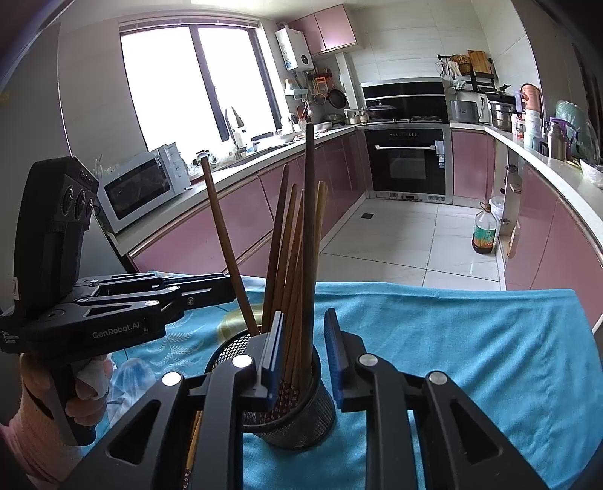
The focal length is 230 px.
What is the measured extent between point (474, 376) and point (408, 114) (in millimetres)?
2498

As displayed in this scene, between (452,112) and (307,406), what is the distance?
7.890ft

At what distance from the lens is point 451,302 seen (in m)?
0.248

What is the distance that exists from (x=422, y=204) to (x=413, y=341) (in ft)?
7.078

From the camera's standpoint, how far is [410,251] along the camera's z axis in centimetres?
148.5

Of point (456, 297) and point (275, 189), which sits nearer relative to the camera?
point (456, 297)

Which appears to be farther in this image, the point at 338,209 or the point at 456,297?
the point at 338,209

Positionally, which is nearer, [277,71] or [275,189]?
[275,189]

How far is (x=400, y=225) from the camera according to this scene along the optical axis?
1787 millimetres

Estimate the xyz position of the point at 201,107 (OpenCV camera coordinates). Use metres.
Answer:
(-0.777, -1.170, 1.361)

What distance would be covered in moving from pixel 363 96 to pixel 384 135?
2.370 ft

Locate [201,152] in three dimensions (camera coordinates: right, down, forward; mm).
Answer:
(-700, -752, 1365)

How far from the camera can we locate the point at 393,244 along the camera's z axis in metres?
1.604

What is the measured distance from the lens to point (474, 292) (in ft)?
0.806

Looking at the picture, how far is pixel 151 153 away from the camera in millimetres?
747

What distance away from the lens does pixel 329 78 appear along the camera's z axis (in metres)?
2.070

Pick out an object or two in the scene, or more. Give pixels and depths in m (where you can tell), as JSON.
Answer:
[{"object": "built-in oven", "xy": [407, 162], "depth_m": 1.878}, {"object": "large window", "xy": [196, 87]}]

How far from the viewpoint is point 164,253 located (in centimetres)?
75.5
